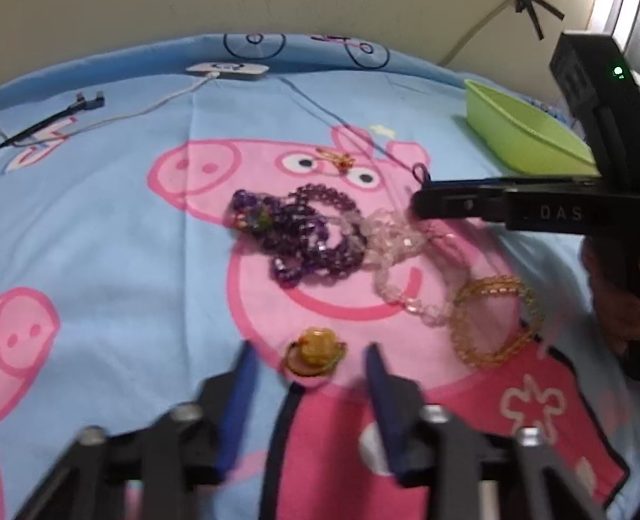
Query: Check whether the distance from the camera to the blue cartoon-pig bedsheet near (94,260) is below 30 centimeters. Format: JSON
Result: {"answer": true}
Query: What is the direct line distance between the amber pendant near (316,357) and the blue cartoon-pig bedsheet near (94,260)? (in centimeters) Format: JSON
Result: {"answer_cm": 12.1}
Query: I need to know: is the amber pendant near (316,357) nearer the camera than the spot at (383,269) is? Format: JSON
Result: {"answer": true}
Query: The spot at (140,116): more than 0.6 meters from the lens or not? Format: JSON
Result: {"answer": false}
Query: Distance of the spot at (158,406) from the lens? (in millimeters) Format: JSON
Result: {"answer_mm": 101}
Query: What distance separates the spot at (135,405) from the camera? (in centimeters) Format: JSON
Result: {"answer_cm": 9.8}
